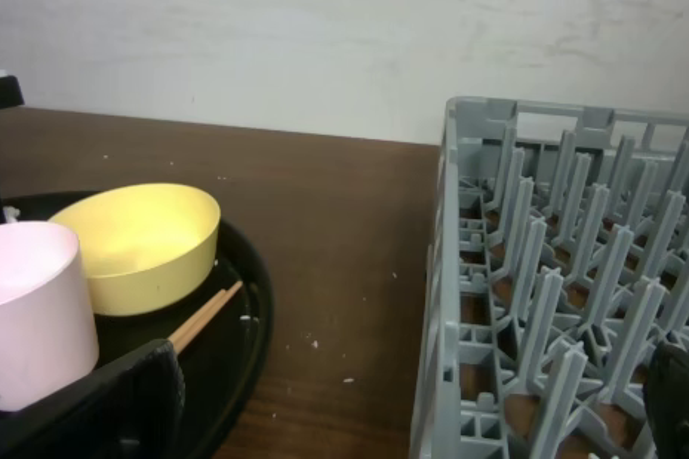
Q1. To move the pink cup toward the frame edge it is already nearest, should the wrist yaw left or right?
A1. Right

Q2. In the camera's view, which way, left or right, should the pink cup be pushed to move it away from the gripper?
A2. Left

